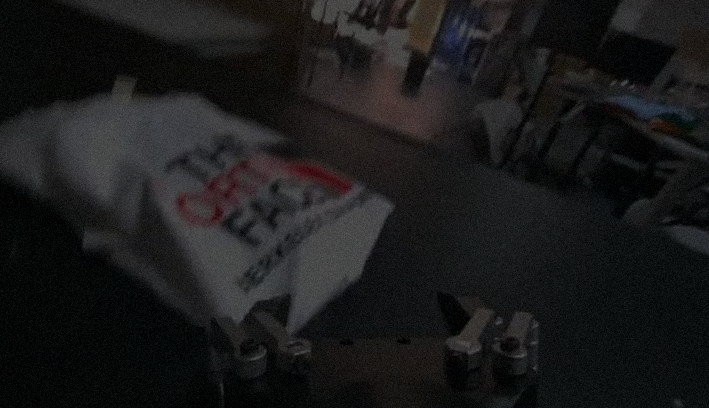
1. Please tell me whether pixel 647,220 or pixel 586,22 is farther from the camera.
pixel 586,22
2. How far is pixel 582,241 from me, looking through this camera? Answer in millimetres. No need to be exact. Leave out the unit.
426
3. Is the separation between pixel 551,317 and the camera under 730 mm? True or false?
true
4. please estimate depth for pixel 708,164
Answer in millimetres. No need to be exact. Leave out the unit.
1274
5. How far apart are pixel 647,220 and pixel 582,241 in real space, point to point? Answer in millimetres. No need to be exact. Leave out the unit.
1424
